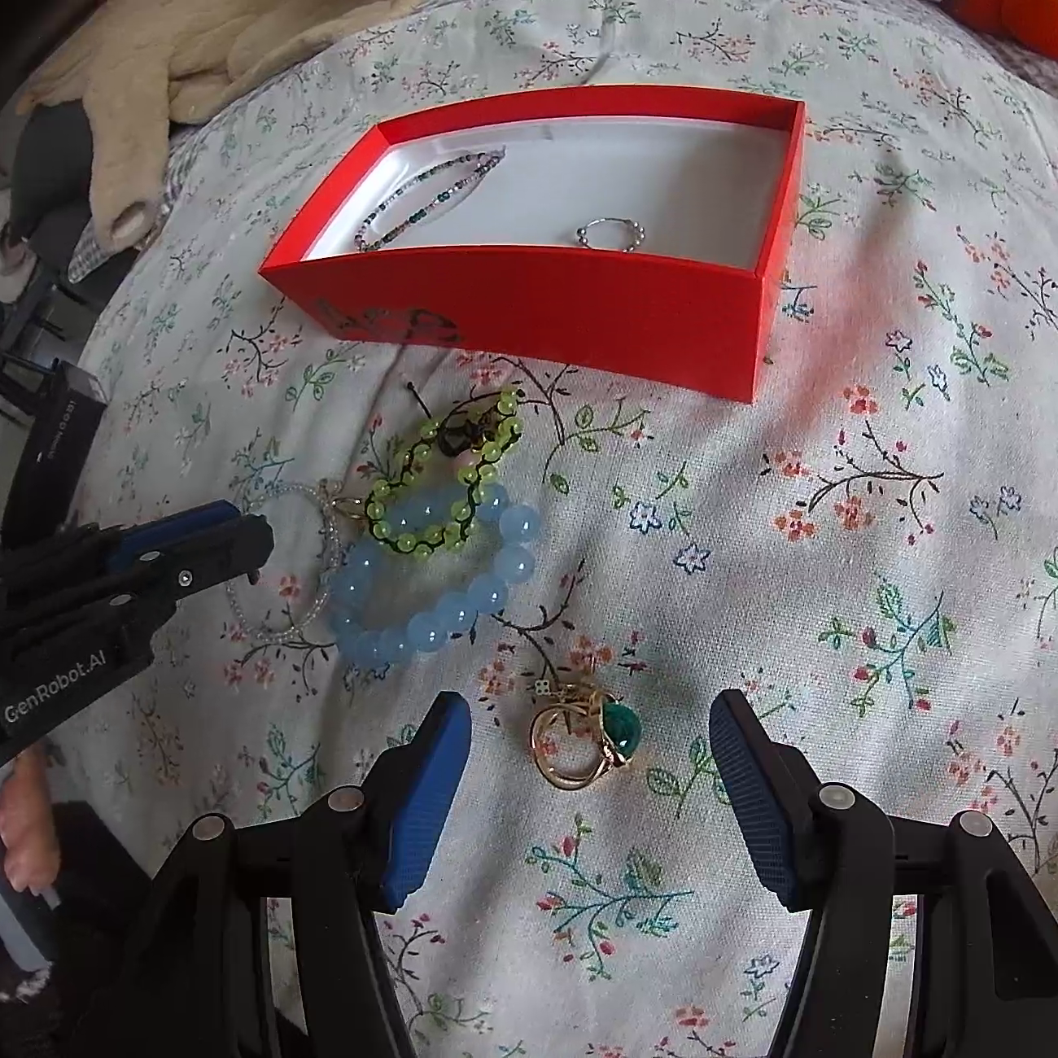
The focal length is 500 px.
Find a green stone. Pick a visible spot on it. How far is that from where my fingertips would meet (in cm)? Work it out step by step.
Where the fingertips would meet: pixel (595, 711), depth ≈ 12.9 cm
Green stone: pixel (622, 725), depth ≈ 13.1 cm
Ahead = object depth − fingertip depth = 13.1 − 12.9 = 0.2 cm
Right of the fingertips ≈ 0.7 cm
Down from the fingertips ≈ 0.5 cm
Straight-line distance = √(ahead² + right² + down²) = √(0.2² + 0.7² + 0.5²) = 0.9 cm
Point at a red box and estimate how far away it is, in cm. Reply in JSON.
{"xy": [677, 321], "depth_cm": 11.1}
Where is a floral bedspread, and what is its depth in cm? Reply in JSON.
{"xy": [957, 553], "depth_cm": 12.3}
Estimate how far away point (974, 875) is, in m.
0.049
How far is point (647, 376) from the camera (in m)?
0.147
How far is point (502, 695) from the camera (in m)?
0.141
